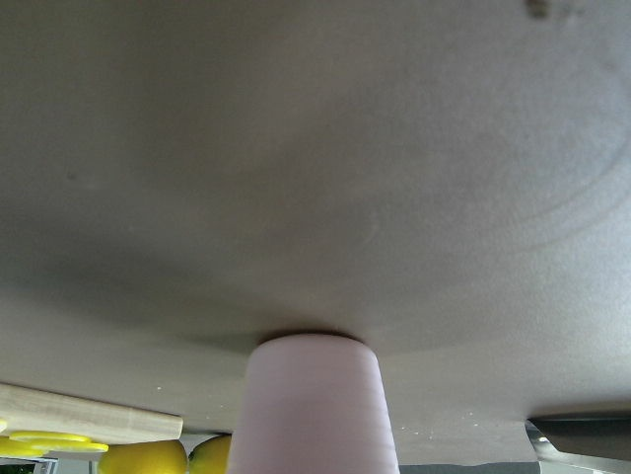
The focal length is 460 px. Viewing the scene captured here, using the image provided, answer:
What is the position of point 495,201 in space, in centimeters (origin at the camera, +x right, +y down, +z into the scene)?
(4.2, -0.8, 10.6)

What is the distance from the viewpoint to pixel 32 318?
17.9cm

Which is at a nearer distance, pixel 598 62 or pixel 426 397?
pixel 598 62

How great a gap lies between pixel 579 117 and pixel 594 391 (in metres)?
0.25

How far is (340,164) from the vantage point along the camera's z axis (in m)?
0.10

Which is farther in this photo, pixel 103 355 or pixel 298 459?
pixel 103 355

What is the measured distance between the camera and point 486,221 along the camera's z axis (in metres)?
0.11

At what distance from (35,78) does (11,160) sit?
27 mm

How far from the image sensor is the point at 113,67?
75 millimetres

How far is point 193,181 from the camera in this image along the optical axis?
0.10 meters

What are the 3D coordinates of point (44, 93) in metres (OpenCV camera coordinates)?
(-0.048, -0.025, 0.080)

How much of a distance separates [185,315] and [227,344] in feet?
0.12

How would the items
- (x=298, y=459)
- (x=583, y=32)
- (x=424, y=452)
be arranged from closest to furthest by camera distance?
(x=583, y=32)
(x=298, y=459)
(x=424, y=452)

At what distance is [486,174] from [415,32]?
4.0 cm

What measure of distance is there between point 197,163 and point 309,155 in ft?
0.08

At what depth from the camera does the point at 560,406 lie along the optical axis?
312 millimetres

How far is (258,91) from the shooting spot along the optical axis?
79 mm

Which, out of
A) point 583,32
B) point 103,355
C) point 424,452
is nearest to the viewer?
point 583,32

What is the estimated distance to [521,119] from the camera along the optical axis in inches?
3.30

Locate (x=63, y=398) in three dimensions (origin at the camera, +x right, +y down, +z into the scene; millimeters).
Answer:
(-169, 109, 304)

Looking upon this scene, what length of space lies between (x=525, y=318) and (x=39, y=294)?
17.5cm

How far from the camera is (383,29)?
0.07m

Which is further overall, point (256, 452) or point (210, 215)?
point (256, 452)
